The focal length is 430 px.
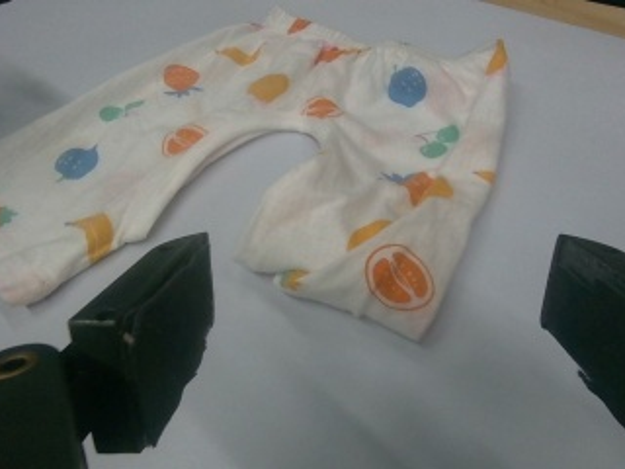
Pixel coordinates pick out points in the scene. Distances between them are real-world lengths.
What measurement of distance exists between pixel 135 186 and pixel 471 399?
0.199 metres

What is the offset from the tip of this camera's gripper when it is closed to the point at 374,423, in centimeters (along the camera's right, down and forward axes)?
(0.8, 6.4, 4.5)

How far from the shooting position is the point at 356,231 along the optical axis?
18.3cm

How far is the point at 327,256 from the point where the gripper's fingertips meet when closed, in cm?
6.6

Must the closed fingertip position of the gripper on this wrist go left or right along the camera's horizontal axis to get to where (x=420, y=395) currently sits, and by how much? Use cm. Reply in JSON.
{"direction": "right", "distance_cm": 2.7}

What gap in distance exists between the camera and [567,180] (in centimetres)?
22.1

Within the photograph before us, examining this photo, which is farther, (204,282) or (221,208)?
(221,208)

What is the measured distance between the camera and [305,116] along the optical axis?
0.263 m

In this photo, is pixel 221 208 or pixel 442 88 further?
pixel 442 88

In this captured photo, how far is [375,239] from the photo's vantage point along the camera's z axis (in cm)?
17.7

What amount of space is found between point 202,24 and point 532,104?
11.10 inches

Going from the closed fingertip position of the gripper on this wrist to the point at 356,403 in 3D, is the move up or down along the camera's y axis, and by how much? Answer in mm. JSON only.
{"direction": "down", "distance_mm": 58}

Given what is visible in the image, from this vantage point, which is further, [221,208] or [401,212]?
[221,208]

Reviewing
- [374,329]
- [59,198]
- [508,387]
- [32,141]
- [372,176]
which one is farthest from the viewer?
[32,141]

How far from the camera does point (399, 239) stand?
0.179m

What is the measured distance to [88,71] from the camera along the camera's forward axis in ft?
1.133

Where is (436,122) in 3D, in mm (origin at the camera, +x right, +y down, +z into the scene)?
(78, -70, 262)

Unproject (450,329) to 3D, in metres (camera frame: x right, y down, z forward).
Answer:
(0.058, 0.040, 0.176)

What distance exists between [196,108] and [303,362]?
0.194m

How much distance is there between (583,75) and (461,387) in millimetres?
242

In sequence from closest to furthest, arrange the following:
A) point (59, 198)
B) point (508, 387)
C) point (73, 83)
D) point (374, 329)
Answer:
point (508, 387), point (374, 329), point (59, 198), point (73, 83)

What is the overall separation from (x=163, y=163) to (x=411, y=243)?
0.154 meters

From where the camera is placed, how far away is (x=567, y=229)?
0.658 feet

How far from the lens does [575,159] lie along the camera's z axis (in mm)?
230

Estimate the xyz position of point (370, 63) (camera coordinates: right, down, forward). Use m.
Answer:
(0.040, -0.117, 0.288)

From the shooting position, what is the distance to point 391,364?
169 mm

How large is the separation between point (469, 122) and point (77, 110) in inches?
10.03
